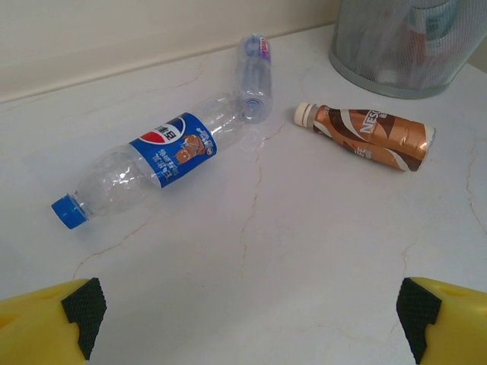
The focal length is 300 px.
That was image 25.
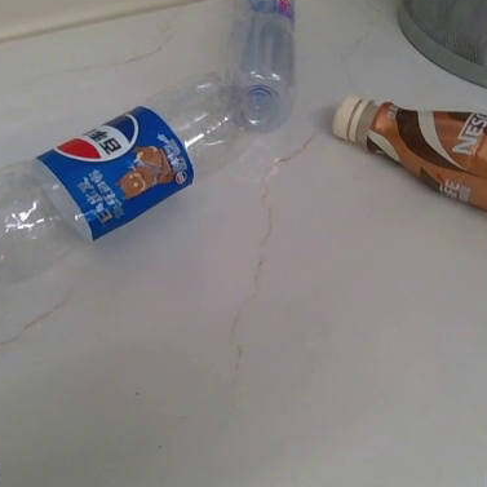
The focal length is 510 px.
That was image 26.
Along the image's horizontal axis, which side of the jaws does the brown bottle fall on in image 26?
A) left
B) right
B
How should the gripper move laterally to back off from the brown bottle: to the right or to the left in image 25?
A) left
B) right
A
